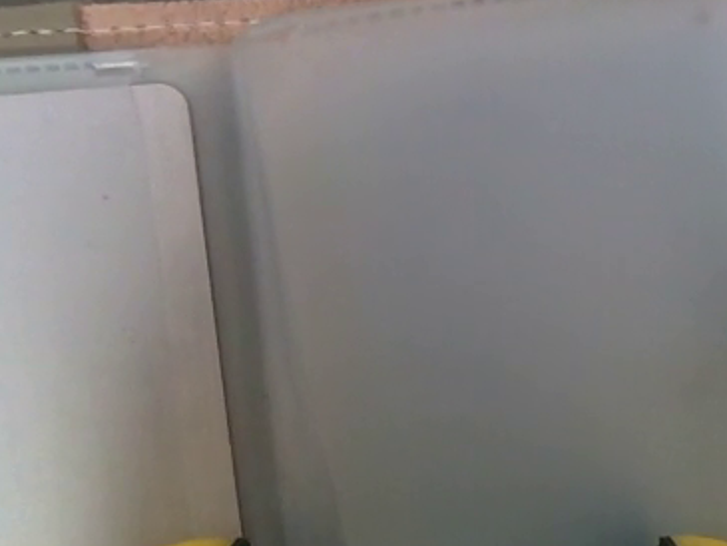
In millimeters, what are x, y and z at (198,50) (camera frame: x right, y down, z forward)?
(-18, -25, 90)

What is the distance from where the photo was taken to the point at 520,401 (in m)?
0.086

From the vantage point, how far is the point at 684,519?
8.6cm

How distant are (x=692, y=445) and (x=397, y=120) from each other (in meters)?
0.049

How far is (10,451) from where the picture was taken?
9.6 cm

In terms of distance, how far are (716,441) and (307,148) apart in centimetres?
5.6

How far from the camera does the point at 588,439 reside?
0.085 metres

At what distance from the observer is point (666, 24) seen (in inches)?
3.17

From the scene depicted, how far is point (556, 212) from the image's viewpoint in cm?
8.4

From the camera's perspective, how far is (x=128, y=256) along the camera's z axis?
0.092 metres

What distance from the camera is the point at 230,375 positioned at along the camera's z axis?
9.2 cm

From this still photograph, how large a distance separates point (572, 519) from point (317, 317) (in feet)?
0.122

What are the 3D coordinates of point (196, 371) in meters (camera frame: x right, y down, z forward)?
(-0.019, 0.011, 0.092)

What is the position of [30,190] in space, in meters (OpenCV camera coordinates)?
(-0.038, -0.009, 0.093)

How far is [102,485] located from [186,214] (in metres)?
0.033

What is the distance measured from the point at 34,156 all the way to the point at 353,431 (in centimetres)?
4.8

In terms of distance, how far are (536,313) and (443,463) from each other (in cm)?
2.0

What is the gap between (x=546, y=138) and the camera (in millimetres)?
83
